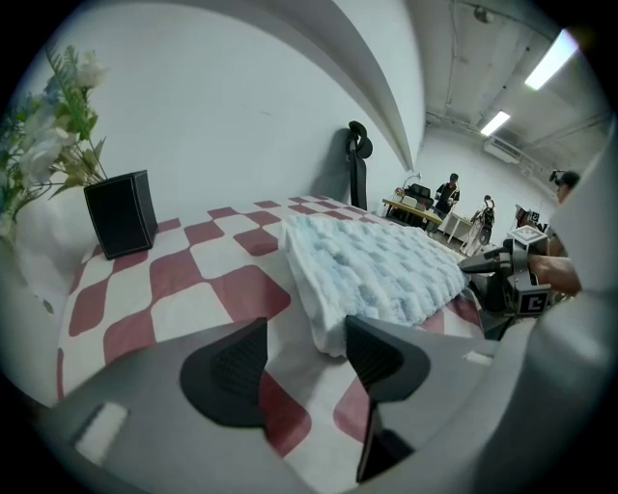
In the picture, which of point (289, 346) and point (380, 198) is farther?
point (380, 198)

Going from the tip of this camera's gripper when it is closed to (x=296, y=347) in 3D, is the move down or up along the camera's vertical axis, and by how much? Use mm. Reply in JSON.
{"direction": "down", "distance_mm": 34}

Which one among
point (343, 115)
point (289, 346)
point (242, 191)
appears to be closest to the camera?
point (289, 346)

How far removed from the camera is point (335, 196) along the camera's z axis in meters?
0.917

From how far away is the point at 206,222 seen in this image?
0.271m

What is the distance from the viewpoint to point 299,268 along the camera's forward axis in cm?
12.3

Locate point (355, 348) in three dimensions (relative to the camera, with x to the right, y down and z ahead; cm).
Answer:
(2.9, 6.2, 7.5)

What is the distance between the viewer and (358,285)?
0.394ft

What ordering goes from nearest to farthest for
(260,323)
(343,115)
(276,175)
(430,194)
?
(260,323) → (276,175) → (343,115) → (430,194)

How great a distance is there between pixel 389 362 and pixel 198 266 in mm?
217

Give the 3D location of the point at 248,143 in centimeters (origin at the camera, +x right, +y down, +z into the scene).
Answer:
(-17.8, -31.5, 37.0)

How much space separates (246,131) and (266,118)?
8.4 cm

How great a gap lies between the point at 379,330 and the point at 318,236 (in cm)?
11.2

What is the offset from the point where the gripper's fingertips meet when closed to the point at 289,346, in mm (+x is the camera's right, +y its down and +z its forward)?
(-24, 33, 0)

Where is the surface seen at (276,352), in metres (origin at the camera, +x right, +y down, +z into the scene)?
(-0.026, 0.088, 0.104)

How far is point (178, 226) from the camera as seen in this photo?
9.49 inches

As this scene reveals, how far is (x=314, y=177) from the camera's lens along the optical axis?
674 millimetres

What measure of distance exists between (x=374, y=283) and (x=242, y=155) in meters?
0.475

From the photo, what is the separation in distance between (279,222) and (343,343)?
0.281 metres

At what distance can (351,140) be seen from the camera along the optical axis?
2.320ft

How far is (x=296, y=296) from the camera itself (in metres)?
0.159

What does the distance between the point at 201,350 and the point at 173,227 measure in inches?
12.29

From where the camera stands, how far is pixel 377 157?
120.6 cm

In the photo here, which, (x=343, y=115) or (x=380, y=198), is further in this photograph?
(x=380, y=198)

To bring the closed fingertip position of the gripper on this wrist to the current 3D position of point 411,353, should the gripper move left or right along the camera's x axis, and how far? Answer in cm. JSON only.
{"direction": "right", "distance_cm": 3.2}

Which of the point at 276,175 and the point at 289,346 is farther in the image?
the point at 276,175

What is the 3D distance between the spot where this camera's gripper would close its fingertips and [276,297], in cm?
6.1
